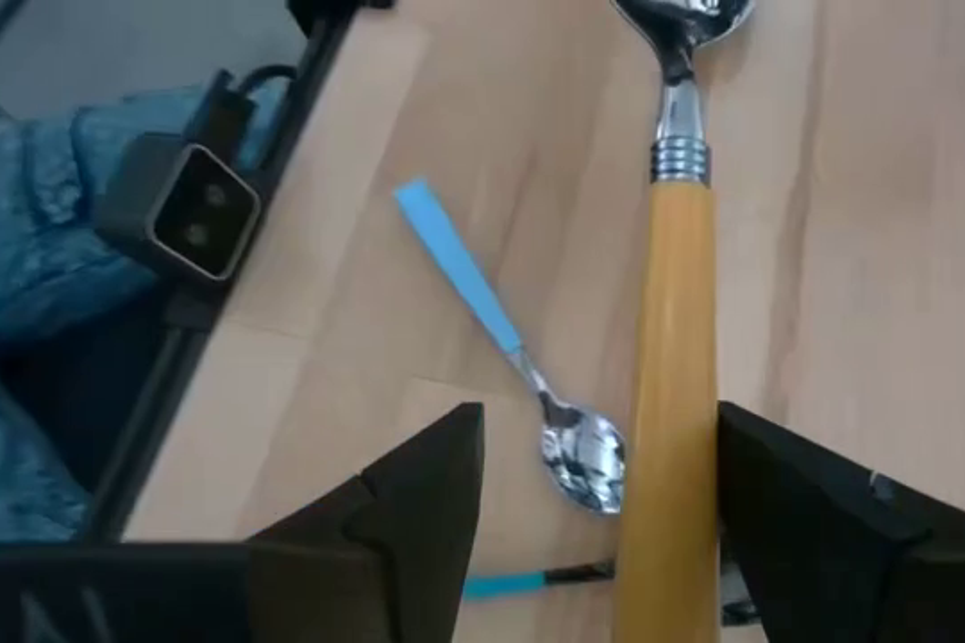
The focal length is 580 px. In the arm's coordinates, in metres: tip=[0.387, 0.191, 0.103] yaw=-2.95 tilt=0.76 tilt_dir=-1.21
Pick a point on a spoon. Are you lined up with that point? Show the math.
Spoon: pixel (583, 445)
Spot straight below the gripper: (610, 479)
Gap right in the picture ≈ -0.009 m
Gap up in the picture ≈ 0.012 m
Picture right, in the arm's axes = (cos(yaw), sin(yaw)) = (cos(-2.95), sin(-2.95)) = (-0.982, -0.190)
Picture up, in the arm's axes = (-sin(yaw), cos(yaw)) = (0.190, -0.982)
Move = gap right × picture right + gap up × picture up = -0.009 × (-0.982, -0.190) + 0.012 × (0.190, -0.982) = (0.011, -0.010) m
Target = tip + move = (0.387, 0.191) + (0.011, -0.010) = (0.398, 0.181) m
Length of the move = √(0.011² + (-0.010)²) = 0.015 m
Lined up (within 0.02 m)? 0.015 < 0.02, so yes
